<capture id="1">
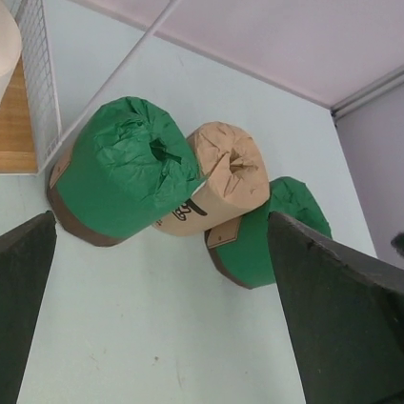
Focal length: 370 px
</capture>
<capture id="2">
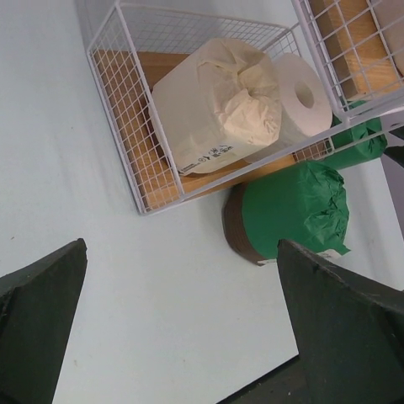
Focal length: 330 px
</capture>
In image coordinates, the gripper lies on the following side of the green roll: left.
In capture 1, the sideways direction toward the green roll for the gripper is left.
